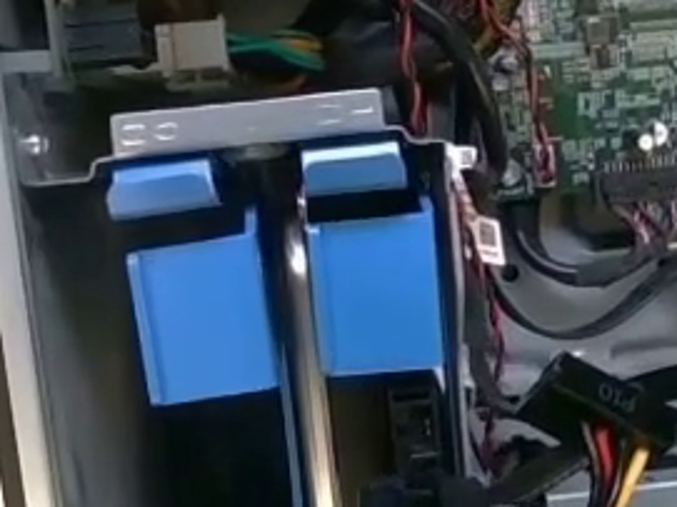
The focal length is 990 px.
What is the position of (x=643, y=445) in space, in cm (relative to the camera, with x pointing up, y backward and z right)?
(-3.5, -17.7, 5.5)

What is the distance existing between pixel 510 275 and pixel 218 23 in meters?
0.13

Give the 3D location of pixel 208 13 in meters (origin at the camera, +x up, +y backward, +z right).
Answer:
(0.070, -0.289, -0.038)

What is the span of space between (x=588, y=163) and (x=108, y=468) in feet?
0.56

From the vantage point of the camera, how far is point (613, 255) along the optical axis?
0.30 m

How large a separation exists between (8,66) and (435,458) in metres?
0.10

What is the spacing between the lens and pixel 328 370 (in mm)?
167

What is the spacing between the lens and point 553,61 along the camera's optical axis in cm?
29.3

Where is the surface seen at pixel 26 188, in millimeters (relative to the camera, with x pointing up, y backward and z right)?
(10, -154, -48)

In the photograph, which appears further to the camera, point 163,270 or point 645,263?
point 645,263

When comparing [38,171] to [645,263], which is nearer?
[38,171]

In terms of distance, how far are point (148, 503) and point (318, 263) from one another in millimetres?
97

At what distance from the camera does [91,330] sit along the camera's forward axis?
0.18 metres

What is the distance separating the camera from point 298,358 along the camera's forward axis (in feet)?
0.56

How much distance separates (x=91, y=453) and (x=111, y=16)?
8.1 centimetres

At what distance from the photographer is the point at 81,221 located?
0.560ft

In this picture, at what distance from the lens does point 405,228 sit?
0.16m

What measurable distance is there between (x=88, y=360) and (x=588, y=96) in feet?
0.58

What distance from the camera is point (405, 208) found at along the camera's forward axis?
0.16 meters

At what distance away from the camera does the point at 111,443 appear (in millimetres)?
201
